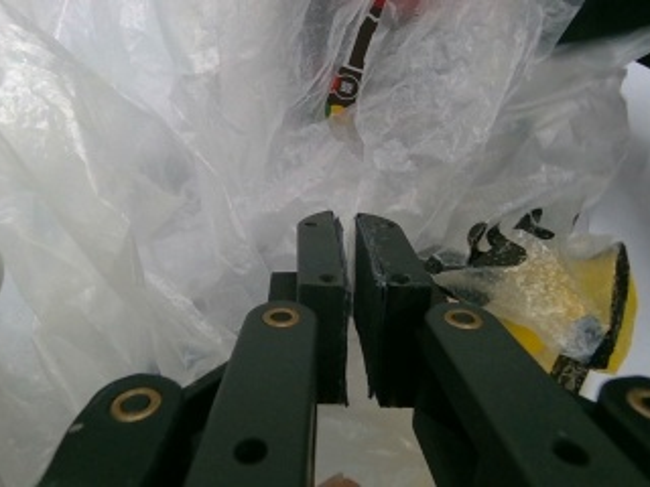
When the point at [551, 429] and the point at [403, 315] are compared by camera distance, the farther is the point at [403, 315].
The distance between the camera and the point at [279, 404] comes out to 53 millimeters.
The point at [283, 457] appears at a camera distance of 47 millimeters.
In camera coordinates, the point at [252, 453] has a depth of 49 millimeters.
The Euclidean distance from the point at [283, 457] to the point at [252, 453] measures 4 millimeters.
